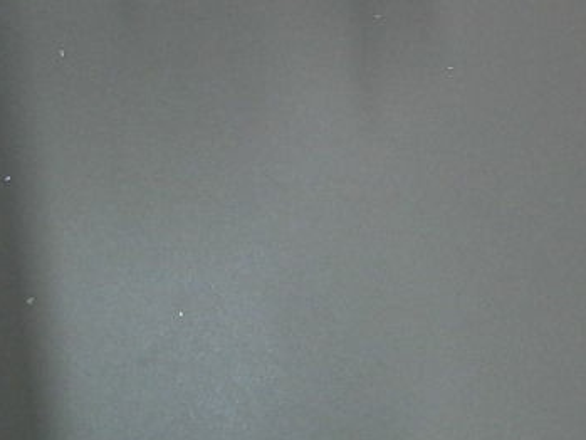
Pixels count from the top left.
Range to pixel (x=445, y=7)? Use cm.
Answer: 34 centimeters
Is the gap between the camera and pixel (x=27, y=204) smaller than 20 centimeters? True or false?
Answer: false
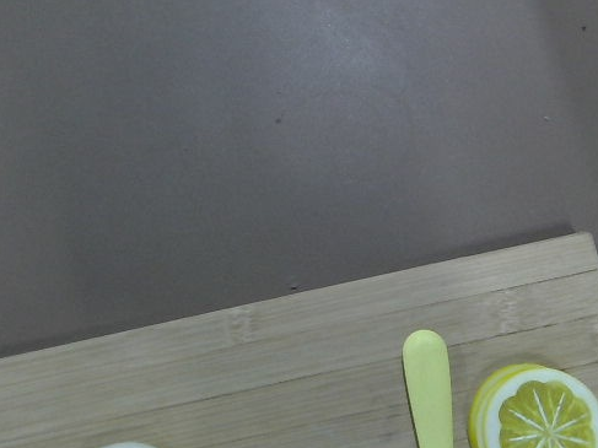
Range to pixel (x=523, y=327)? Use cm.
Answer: 28 centimeters
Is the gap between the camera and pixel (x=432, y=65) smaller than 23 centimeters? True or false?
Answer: false
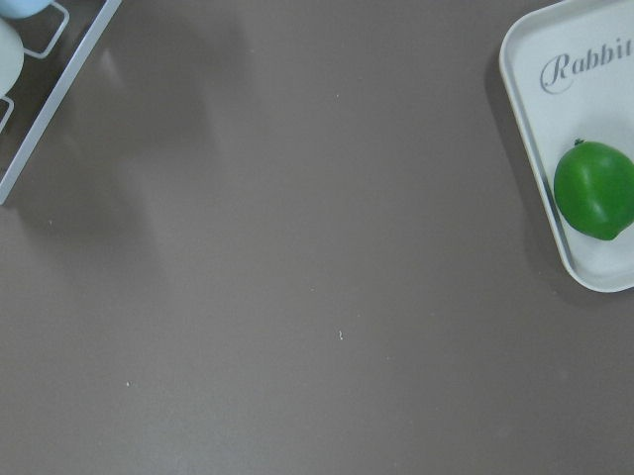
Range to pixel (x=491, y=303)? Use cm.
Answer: 37 centimeters
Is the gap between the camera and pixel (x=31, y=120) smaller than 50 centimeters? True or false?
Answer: true
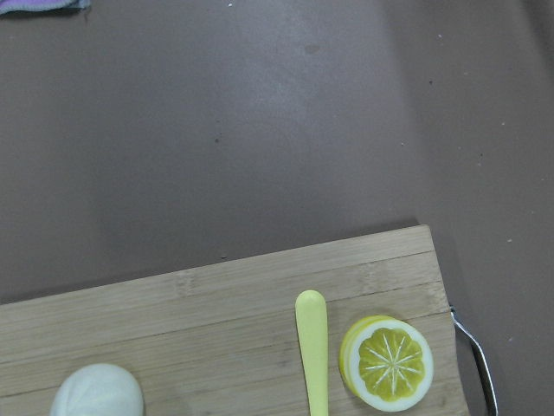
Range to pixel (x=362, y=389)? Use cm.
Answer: 27 centimeters
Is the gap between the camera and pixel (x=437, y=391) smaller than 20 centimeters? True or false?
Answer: false
